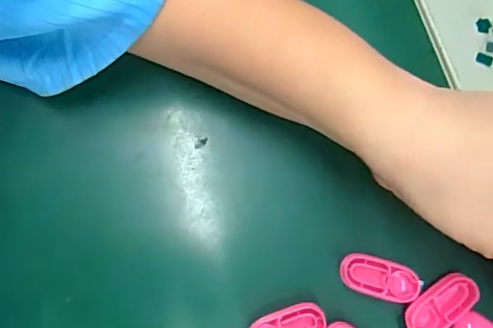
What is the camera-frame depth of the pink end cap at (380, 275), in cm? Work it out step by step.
Edges: (339, 267), (421, 290)
True span across the line of sight: about 3.8 cm
Apparent span = sqrt((421 - 339)^2 + (290 - 267)^2) = 85 px
Focal length: about 490 px
Distance = focal length * true span / apparent span = 490 * 3.8 / 85 = 21.9 cm
